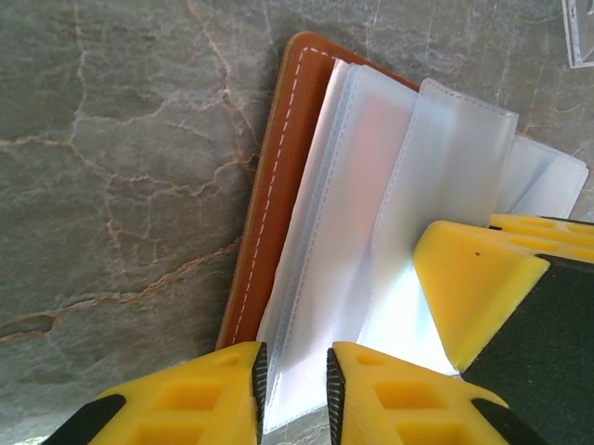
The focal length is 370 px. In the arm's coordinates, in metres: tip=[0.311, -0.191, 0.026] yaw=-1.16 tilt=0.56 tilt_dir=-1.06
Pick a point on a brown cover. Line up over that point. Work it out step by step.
Brown cover: at (310, 55)
Going straight down, the gripper lands at: (282, 341)
Error right in the picture ≈ 0.011 m
Error up in the picture ≈ 0.071 m
Picture right, in the arm's axes = (cos(yaw), sin(yaw)) = (cos(-1.16), sin(-1.16)) = (0.399, -0.917)
Picture up, in the arm's axes = (-sin(yaw), cos(yaw)) = (0.917, 0.399)
Move = error right × picture right + error up × picture up = 0.011 × (0.399, -0.917) + 0.071 × (0.917, 0.399) = (0.069, 0.018) m
New position = tip + move = (0.311, -0.191) + (0.069, 0.018) = (0.380, -0.173) m
Distance to move = √(0.069² + 0.018²) = 0.071 m
Already lined up (within 0.02 m)? 0.071 ≥ 0.02, so no
